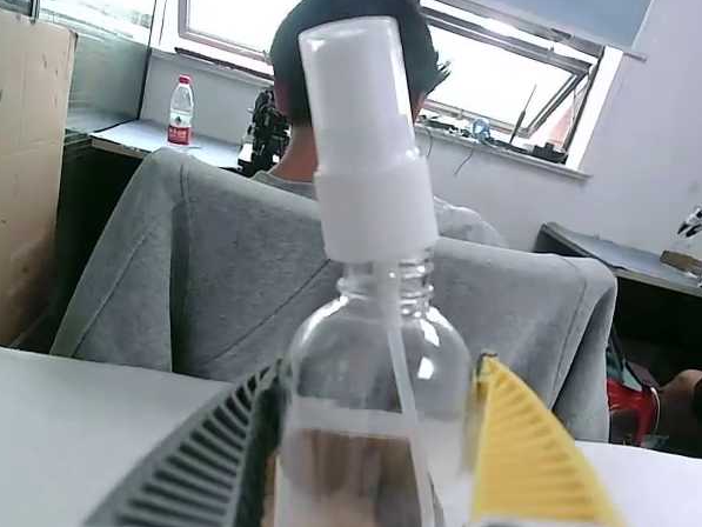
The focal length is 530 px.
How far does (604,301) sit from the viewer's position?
52.7 cm

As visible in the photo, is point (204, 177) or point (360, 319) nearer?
point (360, 319)

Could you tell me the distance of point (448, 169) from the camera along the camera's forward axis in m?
2.157

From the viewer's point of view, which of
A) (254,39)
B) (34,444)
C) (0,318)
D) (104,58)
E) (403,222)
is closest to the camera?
(403,222)

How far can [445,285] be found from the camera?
466 millimetres

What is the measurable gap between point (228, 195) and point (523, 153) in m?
1.973

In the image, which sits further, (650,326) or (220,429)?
(650,326)

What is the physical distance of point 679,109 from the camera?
2.167 metres

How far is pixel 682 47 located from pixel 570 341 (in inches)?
83.80

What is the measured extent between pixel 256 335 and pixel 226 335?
0.086 feet

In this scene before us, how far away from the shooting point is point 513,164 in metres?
2.181

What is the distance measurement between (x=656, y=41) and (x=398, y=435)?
2.474 meters

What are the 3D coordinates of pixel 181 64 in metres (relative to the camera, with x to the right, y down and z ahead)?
(-0.549, -0.646, 1.724)

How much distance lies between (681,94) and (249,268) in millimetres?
2331

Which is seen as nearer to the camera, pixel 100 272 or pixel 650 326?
pixel 100 272

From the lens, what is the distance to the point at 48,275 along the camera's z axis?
1063 millimetres

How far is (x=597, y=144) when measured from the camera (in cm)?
218.7

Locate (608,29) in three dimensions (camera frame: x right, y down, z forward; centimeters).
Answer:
(95.1, -86.2, 196.2)

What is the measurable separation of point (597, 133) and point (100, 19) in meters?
1.850

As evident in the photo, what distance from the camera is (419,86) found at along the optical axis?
590 mm

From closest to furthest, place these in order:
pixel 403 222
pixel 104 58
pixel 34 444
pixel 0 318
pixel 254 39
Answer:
pixel 403 222 → pixel 34 444 → pixel 0 318 → pixel 104 58 → pixel 254 39

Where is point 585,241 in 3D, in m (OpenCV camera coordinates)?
(0.925, -0.086, 2.105)

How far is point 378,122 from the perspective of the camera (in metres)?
0.094
